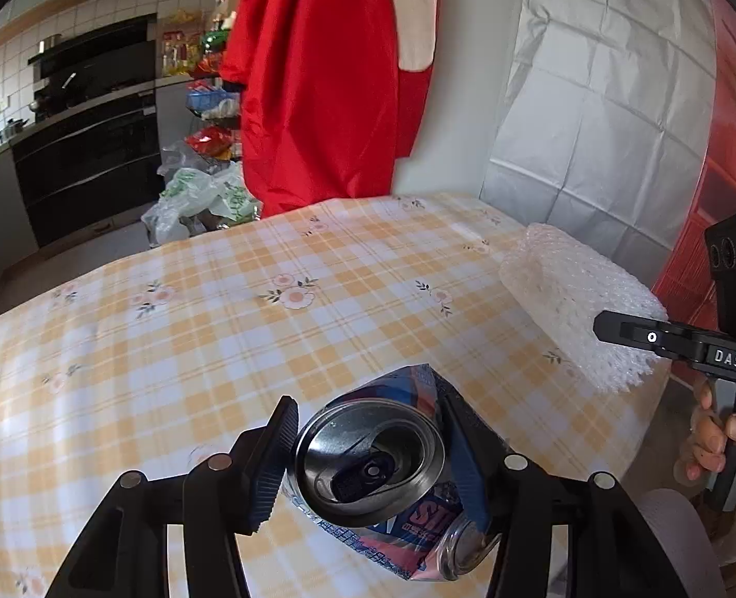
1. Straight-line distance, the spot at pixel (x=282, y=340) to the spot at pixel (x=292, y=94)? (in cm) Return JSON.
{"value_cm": 35.3}
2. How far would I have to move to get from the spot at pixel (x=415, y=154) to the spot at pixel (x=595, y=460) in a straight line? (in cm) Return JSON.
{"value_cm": 60.0}
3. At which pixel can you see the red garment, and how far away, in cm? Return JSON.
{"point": [317, 88], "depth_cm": 40.0}
